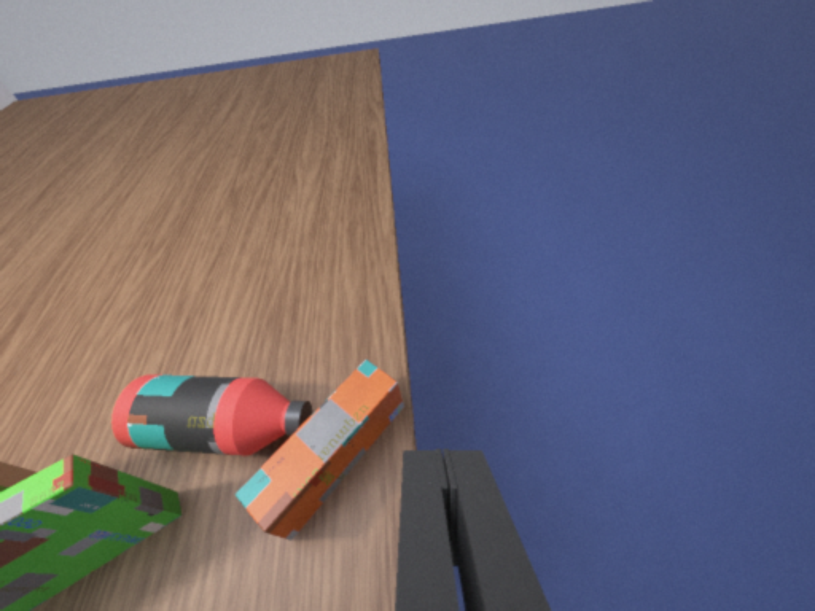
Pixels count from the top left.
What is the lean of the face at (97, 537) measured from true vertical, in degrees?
0 deg
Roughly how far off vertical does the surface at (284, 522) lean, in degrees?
1 deg
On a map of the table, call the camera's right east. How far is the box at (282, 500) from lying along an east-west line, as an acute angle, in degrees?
50 deg
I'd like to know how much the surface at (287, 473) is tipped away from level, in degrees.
0 deg
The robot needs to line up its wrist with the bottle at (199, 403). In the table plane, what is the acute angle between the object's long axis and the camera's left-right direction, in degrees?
5 deg
